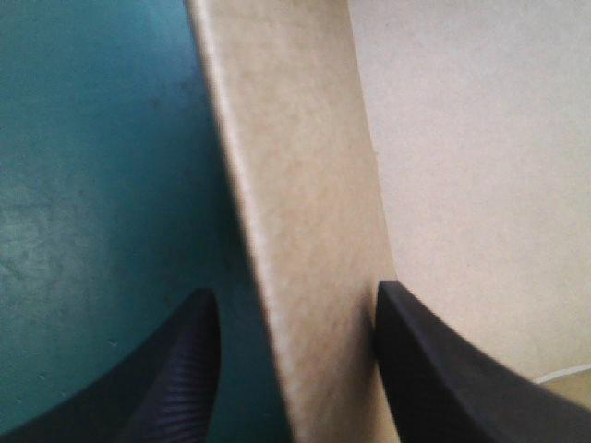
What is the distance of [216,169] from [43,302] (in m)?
0.084

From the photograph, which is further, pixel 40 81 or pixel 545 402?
pixel 40 81

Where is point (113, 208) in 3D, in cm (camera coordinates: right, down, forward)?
(-6.7, 0.4, 17.2)

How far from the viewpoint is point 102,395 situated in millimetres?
73

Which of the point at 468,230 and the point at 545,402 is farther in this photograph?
the point at 468,230

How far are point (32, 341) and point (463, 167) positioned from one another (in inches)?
7.06

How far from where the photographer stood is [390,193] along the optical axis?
176 mm

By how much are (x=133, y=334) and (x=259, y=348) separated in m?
0.050

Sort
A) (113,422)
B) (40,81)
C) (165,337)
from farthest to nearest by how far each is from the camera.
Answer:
(40,81), (165,337), (113,422)

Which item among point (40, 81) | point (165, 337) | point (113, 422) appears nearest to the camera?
point (113, 422)

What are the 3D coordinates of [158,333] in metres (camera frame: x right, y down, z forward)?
(-0.027, 0.027, 0.093)

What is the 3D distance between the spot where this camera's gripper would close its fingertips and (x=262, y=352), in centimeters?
7.6

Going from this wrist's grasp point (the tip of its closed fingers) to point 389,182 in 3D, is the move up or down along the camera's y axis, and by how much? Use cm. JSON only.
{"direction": "up", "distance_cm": 3.8}

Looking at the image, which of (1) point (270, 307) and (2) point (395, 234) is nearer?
(1) point (270, 307)

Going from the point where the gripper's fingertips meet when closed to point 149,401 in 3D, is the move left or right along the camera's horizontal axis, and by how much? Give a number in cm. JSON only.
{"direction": "left", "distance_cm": 2.3}

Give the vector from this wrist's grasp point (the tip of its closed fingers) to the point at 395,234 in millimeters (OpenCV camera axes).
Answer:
(39, -17, 59)

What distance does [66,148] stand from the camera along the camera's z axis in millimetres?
167

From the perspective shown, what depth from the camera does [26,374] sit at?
0.181 metres

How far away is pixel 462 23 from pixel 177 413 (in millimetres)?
156

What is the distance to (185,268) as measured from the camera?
17.9 cm

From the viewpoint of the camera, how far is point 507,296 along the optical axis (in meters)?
0.187

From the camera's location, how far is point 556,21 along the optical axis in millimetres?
170

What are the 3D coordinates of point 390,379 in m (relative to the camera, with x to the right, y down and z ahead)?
(0.022, 0.042, 0.106)

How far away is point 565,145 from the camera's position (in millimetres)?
178

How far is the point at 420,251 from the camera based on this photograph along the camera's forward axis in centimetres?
18.1

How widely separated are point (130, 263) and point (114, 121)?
5.4 cm

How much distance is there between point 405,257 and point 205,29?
5.29 inches
